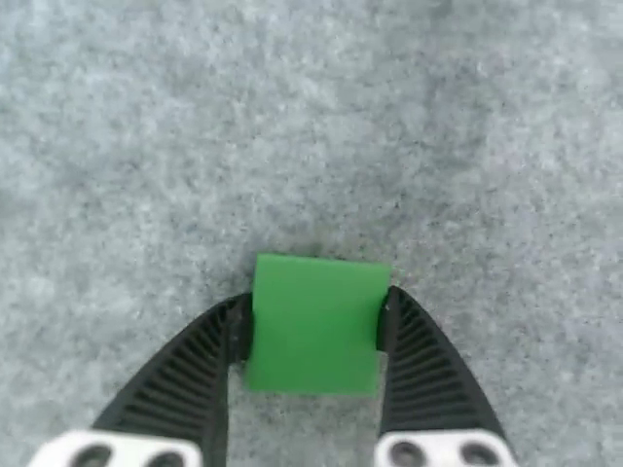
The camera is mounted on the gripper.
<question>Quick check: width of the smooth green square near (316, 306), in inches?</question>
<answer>roughly 1.3 in</answer>
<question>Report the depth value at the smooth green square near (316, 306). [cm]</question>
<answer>roughly 11.5 cm</answer>
